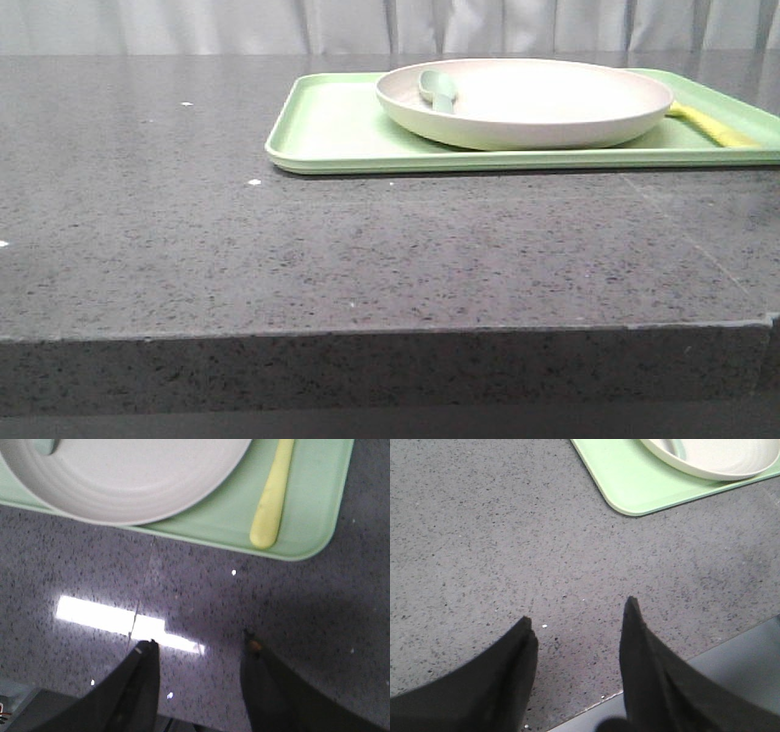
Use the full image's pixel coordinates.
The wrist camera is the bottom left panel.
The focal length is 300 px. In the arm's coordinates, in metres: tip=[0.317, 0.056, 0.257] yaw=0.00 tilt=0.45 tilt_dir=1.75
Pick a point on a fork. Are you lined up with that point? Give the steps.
Fork: pixel (272, 493)
Spot straight below the gripper: (214, 629)
Gap right in the image ≈ 0.052 m
Gap up in the image ≈ 0.112 m
Image right, in the arm's axes = (cos(yaw), sin(yaw)) = (cos(0.00), sin(0.00)) = (1.000, 0.000)
Image up, in the arm's axes = (-sin(yaw), cos(yaw)) = (0.000, 1.000)
Move = gap right × image right + gap up × image up = 0.052 × (1.000, 0.000) + 0.112 × (0.000, 1.000) = (0.052, 0.112) m
Target = tip + move = (0.317, 0.056) + (0.052, 0.112) = (0.369, 0.168) m
Distance to move = √(0.052² + 0.112²) = 0.123 m
Lined up (within 0.02 m)? 0.123 ≥ 0.02, so no
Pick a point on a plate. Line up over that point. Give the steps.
Plate: pixel (128, 475)
Spot straight below the gripper: (214, 629)
Gap right in the image ≈ -0.071 m
Gap up in the image ≈ 0.137 m
Image right, in the arm's axes = (cos(yaw), sin(yaw)) = (cos(0.00), sin(0.00)) = (1.000, 0.000)
Image up, in the arm's axes = (-sin(yaw), cos(yaw)) = (0.000, 1.000)
Move = gap right × image right + gap up × image up = -0.071 × (1.000, 0.000) + 0.137 × (0.000, 1.000) = (-0.071, 0.137) m
Target = tip + move = (0.317, 0.056) + (-0.071, 0.137) = (0.246, 0.193) m
Distance to move = √((-0.071)² + 0.137²) = 0.154 m
Lined up already (within 0.02 m)? 0.154 ≥ 0.02, so no
